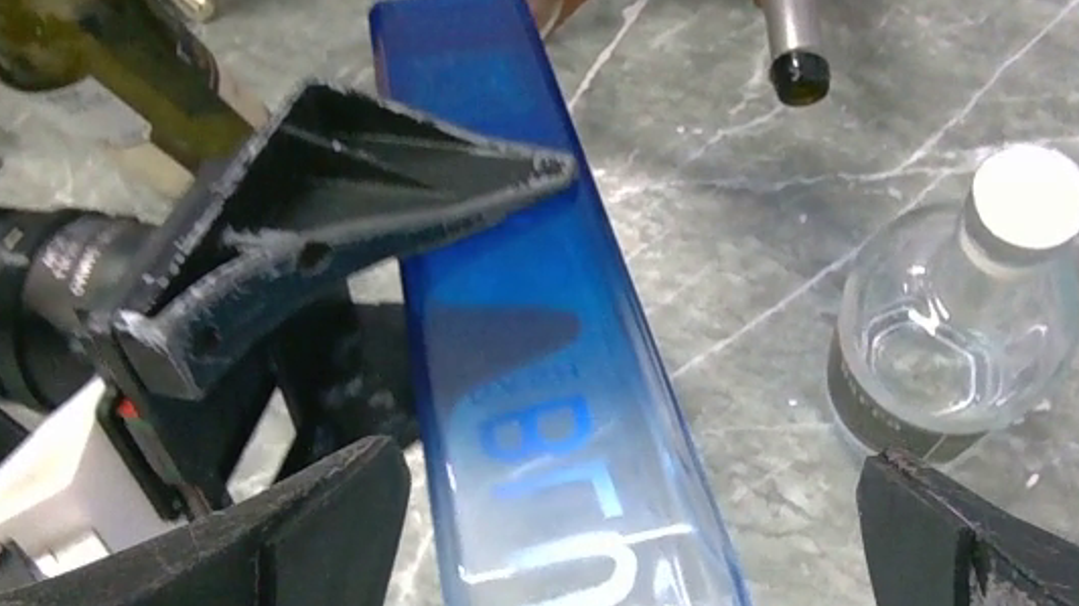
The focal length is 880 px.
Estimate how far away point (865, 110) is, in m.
0.522
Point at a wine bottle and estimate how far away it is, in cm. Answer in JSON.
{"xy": [61, 27], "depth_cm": 36.1}
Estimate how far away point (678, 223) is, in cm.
51.5
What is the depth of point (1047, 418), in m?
0.461
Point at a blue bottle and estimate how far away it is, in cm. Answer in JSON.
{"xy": [595, 590], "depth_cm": 19.0}
